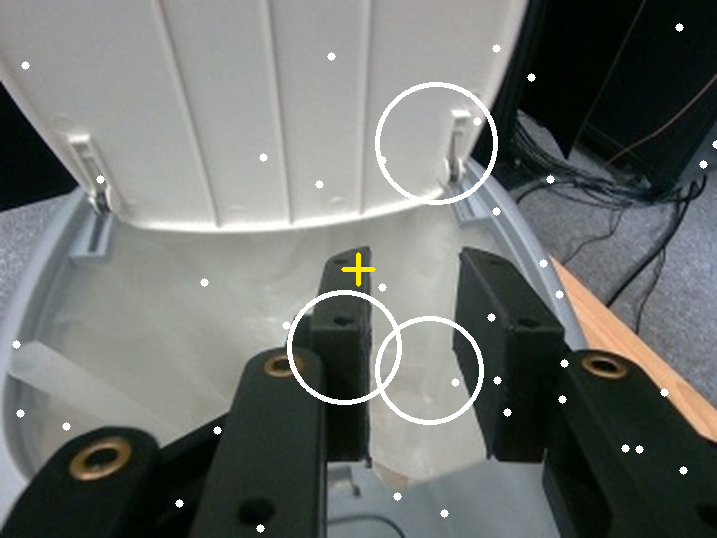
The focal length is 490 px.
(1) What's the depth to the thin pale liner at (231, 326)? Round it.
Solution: Depth: 12 inches.
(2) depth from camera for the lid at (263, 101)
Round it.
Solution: Close to 7 inches.
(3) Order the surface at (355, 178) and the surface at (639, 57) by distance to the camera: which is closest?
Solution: The surface at (355, 178), by the look of it.
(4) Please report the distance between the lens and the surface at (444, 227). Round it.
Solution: Maybe 10 inches.
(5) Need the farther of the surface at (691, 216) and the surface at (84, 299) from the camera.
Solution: The more distant is the surface at (691, 216).
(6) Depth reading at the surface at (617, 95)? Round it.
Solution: It's 54 inches away.
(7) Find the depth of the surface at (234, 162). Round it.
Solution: About 8 inches from the camera.
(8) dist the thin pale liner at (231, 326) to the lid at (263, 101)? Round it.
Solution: I'd say 7 inches.
